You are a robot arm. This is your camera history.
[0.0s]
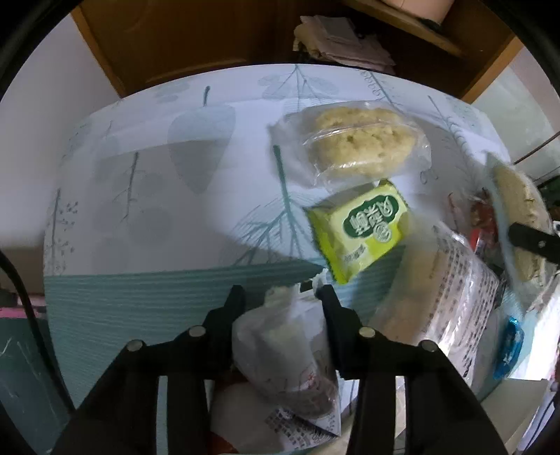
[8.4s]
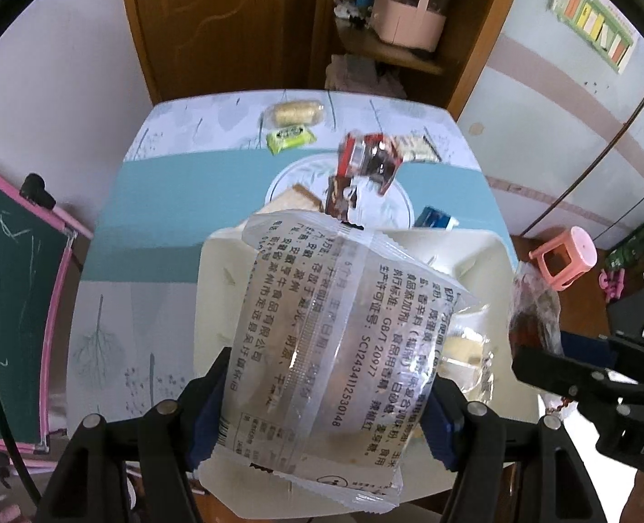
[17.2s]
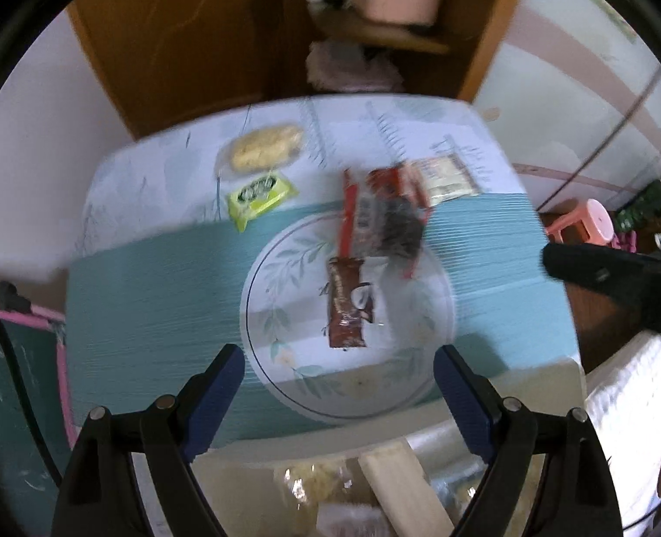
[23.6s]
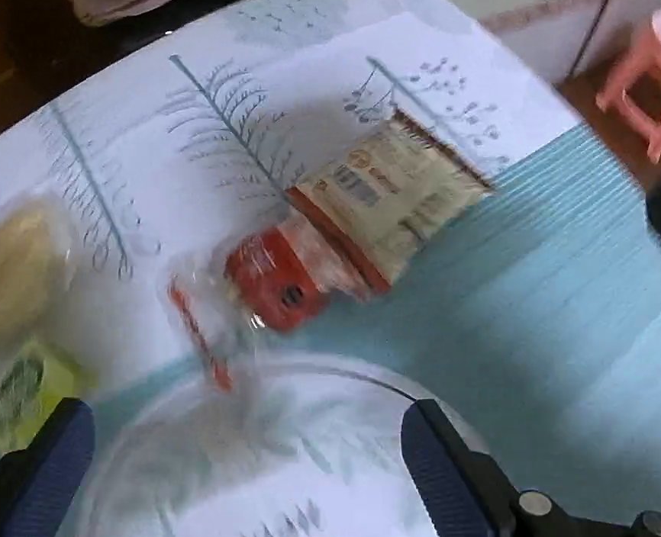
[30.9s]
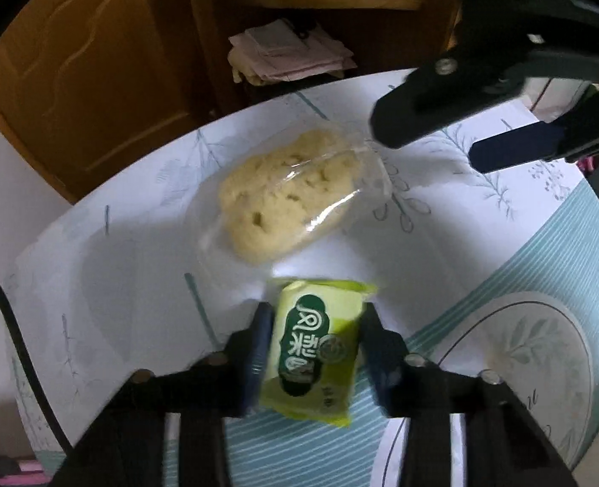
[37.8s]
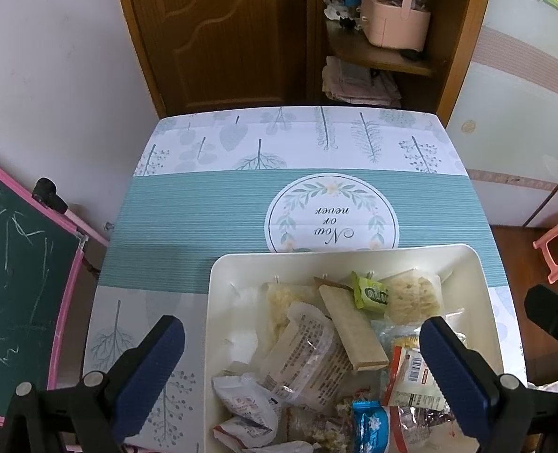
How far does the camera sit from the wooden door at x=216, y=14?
Roughly 102.1cm.
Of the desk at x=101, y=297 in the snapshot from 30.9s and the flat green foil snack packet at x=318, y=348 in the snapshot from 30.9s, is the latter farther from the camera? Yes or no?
No
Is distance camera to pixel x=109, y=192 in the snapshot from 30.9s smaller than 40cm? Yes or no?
Yes
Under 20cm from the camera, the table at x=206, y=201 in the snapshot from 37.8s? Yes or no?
No
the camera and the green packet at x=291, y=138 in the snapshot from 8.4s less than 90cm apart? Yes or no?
Yes
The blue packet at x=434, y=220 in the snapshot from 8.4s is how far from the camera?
About 35.5cm from the camera.
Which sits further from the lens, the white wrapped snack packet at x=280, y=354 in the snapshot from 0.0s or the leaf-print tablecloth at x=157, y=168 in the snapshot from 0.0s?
The leaf-print tablecloth is farther.
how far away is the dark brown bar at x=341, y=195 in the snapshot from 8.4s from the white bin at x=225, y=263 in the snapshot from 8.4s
Straight line: 17.8cm.
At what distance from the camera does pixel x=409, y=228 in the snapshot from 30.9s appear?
That's 14.2cm.
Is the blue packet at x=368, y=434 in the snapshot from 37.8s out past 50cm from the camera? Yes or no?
No
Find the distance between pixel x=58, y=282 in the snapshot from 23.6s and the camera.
Maybe 20.5cm.
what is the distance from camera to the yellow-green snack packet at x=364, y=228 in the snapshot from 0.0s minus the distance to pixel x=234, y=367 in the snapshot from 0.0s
4.8cm farther.
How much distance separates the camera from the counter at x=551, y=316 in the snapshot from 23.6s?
Roughly 21.9cm.
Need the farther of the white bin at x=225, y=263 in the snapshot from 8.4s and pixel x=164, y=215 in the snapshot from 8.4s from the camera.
Pixel x=164, y=215 in the snapshot from 8.4s.
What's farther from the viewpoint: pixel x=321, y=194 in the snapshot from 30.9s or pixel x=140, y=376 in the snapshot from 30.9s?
Pixel x=321, y=194 in the snapshot from 30.9s, by depth.
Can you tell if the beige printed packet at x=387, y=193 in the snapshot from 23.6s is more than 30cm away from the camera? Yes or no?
No
